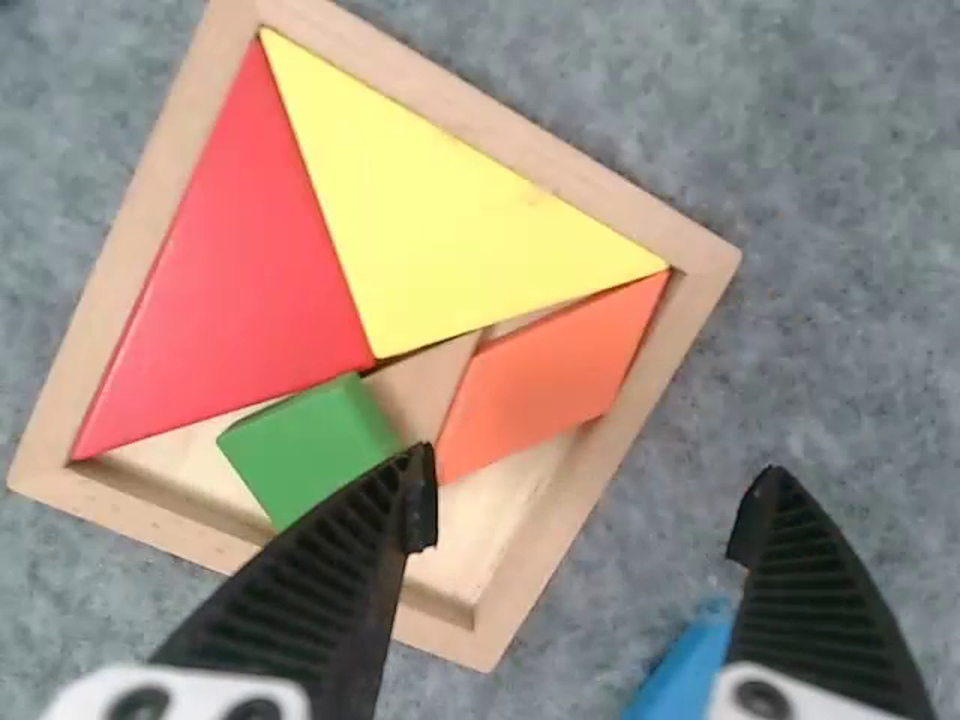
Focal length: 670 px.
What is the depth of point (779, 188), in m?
0.161
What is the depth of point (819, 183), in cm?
16.2
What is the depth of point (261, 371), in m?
0.147
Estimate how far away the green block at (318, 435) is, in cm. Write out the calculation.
Actual size ~ 3.5 cm
Endpoints: (245, 485), (373, 399)
Apparent size = sqrt((373 - 245)**2 + (485 - 399)**2) = 154 px
Distance from the camera = focal length * actual size / apparent size = 670 * 3.5 / 154 = 15.2 cm
